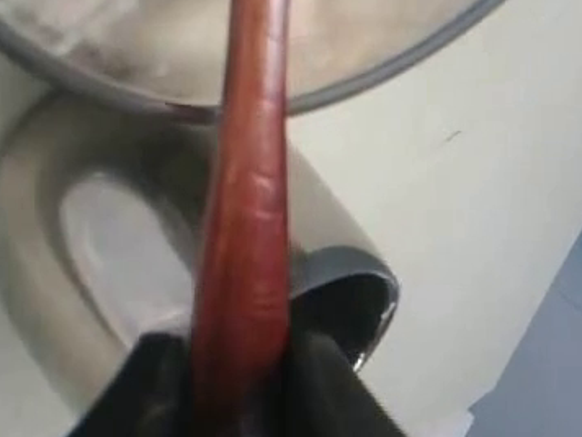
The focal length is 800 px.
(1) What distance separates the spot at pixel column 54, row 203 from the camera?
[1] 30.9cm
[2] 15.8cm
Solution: 2
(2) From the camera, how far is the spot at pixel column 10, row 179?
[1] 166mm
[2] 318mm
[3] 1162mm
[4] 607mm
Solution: 1
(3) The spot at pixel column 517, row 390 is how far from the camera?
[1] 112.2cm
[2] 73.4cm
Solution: 1
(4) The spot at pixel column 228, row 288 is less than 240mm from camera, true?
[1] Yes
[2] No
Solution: 1
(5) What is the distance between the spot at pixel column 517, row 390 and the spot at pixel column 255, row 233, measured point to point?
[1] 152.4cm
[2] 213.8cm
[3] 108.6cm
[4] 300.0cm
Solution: 3
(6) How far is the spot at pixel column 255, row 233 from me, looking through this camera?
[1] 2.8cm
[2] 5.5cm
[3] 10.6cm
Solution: 3
